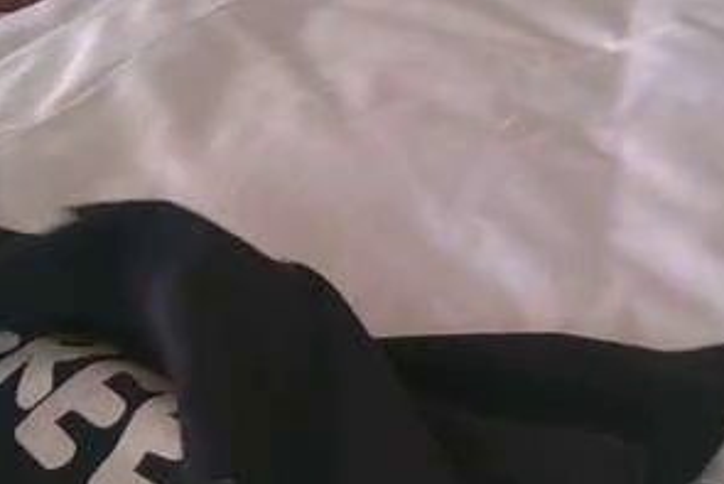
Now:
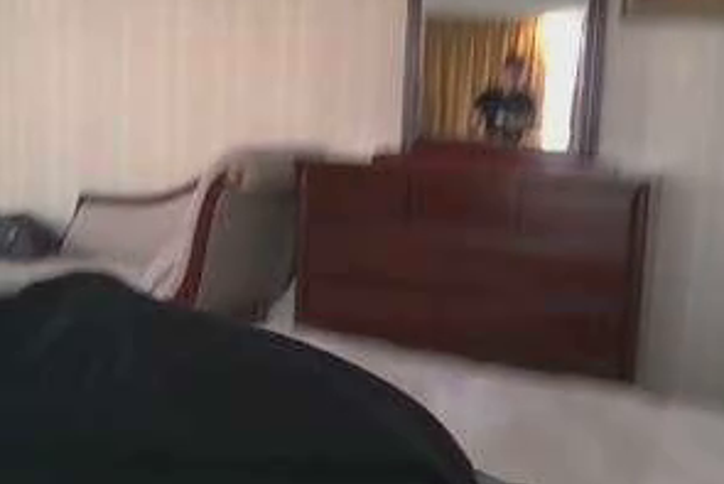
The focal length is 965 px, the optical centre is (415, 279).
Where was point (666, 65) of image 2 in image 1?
out of view
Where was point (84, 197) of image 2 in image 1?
out of view
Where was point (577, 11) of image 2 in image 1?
out of view
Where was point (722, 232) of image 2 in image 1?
out of view
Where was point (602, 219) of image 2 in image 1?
out of view
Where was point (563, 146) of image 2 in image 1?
out of view
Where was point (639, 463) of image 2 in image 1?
out of view
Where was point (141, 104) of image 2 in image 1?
out of view
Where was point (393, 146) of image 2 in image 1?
out of view
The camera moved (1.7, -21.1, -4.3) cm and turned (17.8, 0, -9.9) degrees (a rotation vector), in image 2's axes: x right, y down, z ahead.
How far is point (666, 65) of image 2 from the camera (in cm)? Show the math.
Match in image 1: out of view, so can't triangulate
Depth: about 323.0 cm
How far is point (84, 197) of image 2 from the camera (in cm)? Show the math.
Match in image 1: out of view, so can't triangulate
Depth: about 393.8 cm
